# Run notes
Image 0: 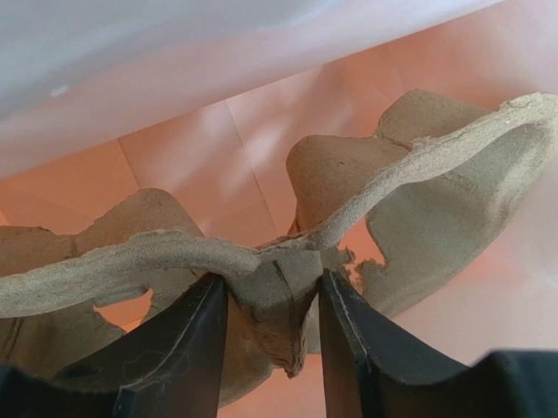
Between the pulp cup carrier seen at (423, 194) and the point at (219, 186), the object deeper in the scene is the point at (219, 186).
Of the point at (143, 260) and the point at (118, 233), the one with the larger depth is the point at (118, 233).
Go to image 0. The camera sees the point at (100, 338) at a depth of 14.9 centimetres.
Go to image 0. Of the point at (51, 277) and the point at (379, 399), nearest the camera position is the point at (379, 399).
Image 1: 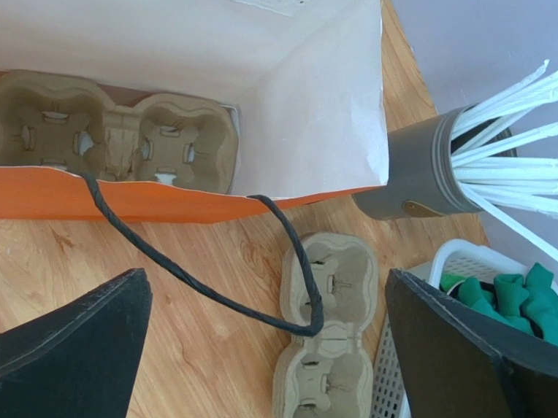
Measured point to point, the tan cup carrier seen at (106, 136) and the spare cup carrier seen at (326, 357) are 31.2 centimetres apart.
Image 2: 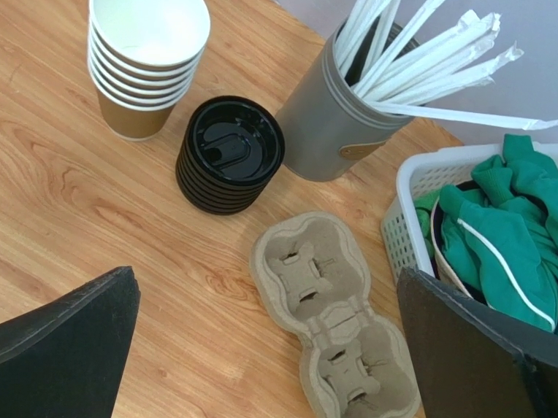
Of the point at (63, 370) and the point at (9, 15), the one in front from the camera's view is the point at (63, 370).
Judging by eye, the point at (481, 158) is 49.4 centimetres from the camera.
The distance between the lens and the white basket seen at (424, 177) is 48.9 centimetres.
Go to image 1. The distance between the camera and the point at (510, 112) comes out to 45.9 centimetres.
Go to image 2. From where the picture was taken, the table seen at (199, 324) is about 44.8 centimetres away.
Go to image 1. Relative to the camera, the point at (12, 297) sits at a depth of 39.7 centimetres.
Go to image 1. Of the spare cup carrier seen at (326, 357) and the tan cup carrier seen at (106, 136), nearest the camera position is the tan cup carrier.
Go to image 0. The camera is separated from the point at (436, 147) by 13.9 centimetres.
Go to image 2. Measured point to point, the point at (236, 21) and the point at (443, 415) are 54.5 centimetres apart.
